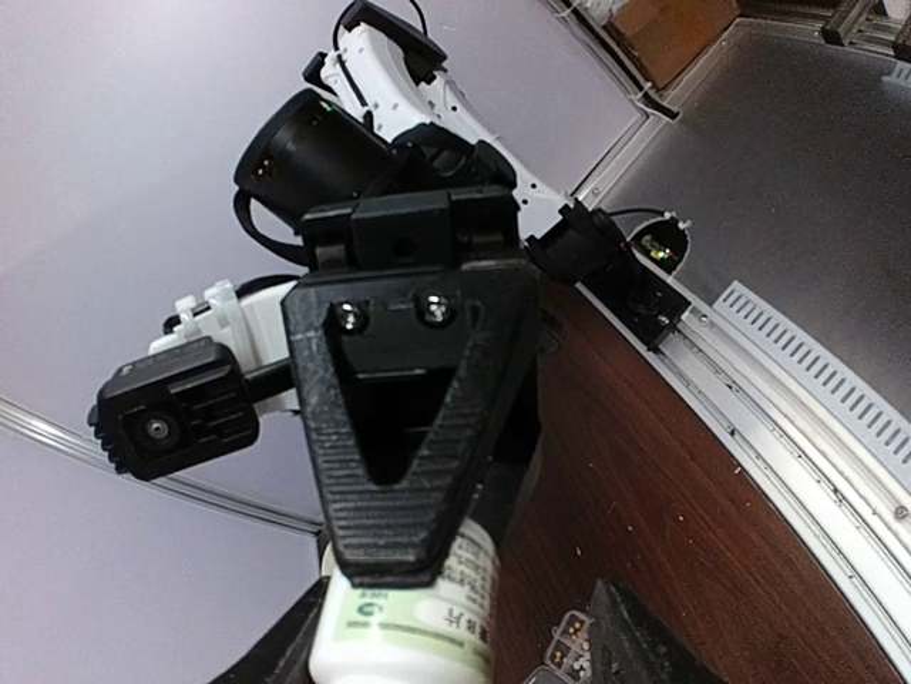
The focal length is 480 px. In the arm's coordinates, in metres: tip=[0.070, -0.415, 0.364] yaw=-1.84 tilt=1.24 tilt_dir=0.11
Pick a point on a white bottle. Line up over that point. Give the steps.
White bottle: at (377, 634)
Spot straight below the gripper: (804, 604)
Error right in the picture ≈ 0.018 m, ignoring height (the point only appears left of the landing spot because of the viewpoint)
Error up in the picture ≈ -0.010 m
Picture right, in the arm's axes = (cos(yaw), sin(yaw)) = (cos(-1.84), sin(-1.84)) = (-0.266, -0.964)
Picture up, in the arm's axes = (-sin(yaw), cos(yaw)) = (0.964, -0.266)
Move = error right × picture right + error up × picture up = 0.018 × (-0.266, -0.964) + (-0.010) × (0.964, -0.266) = (-0.014, -0.015) m
Target = tip + move = (0.070, -0.415) + (-0.014, -0.015) = (0.056, -0.430) m
Length of the move = √((-0.014)² + (-0.015)²) = 0.021 m
Lined up to begin with (within 0.02 m)? 0.021 ≥ 0.02, so no
